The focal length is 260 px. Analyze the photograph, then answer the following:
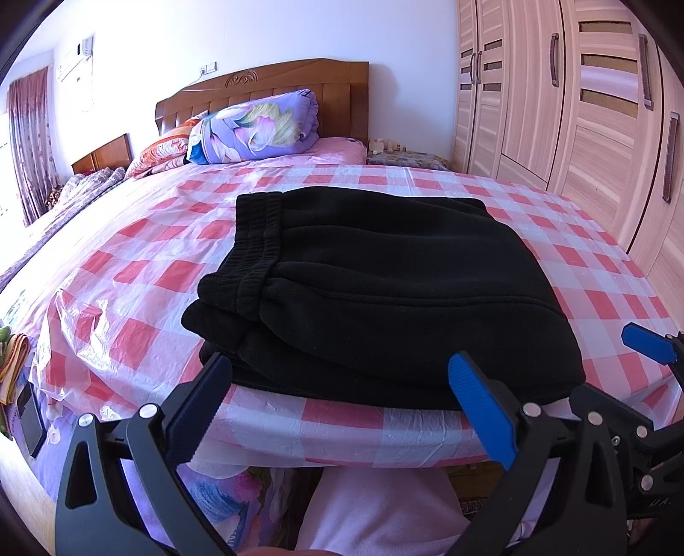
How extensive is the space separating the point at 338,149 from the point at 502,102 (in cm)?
86.1

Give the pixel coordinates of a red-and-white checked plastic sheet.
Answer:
(149, 278)

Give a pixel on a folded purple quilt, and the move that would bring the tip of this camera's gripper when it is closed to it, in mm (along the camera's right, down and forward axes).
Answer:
(257, 128), offset (-401, -773, 945)

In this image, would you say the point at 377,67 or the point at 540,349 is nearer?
the point at 540,349

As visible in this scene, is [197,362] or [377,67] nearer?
[197,362]

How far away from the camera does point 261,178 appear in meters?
0.561

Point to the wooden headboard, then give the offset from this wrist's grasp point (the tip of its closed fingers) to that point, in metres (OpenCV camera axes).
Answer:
(277, 81), offset (-0.420, -1.386, 1.229)

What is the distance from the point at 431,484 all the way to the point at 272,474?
0.581 ft

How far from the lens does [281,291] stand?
0.507 ft

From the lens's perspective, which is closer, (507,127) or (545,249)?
(545,249)

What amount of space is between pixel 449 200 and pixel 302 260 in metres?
0.208

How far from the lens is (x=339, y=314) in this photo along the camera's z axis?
0.151 meters

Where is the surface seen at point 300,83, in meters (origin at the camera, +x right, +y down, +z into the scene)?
(-0.259, -1.303, 1.357)

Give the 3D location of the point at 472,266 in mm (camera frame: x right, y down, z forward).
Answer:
(105, -12, 192)

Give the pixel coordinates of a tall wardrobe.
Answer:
(577, 107)

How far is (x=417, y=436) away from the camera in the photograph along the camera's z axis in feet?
0.505

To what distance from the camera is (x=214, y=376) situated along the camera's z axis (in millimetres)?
89

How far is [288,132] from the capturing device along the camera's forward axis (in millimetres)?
1079

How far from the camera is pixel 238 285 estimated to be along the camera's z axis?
0.155m

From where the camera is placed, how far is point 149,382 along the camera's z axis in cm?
18.0

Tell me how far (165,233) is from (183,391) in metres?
0.424
